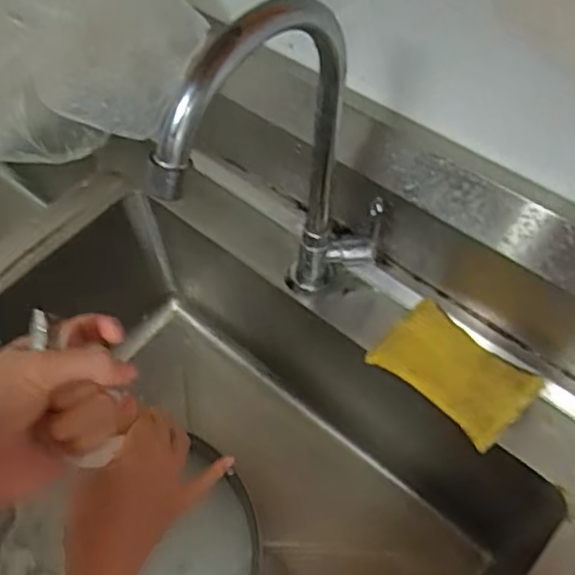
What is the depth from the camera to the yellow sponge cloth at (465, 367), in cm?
51.1
